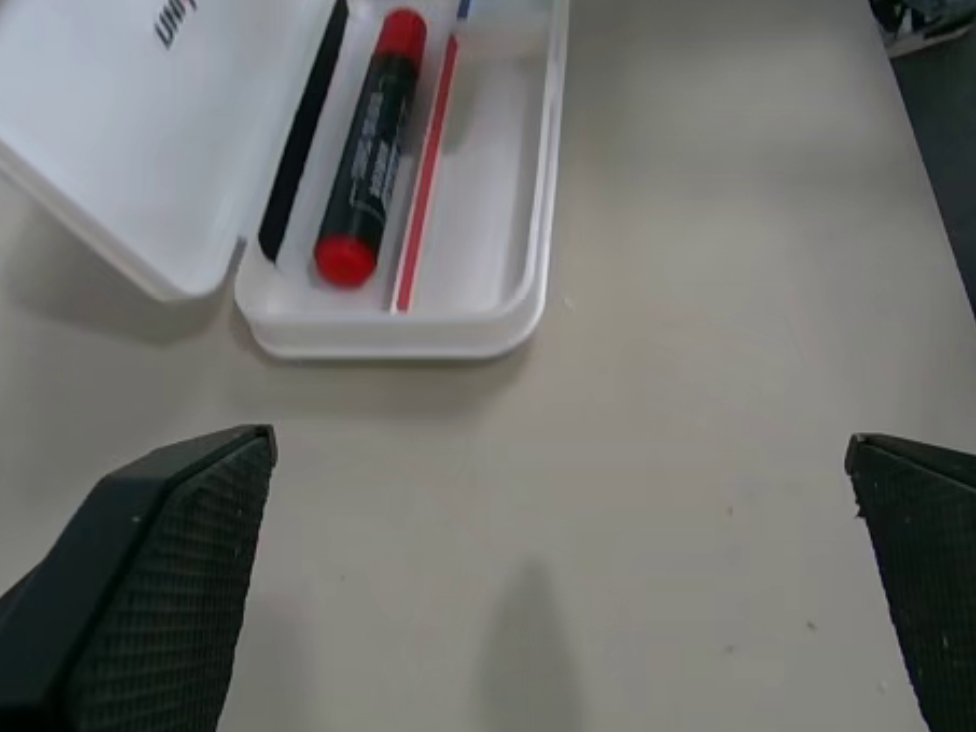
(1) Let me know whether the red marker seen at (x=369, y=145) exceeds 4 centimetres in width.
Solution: No.
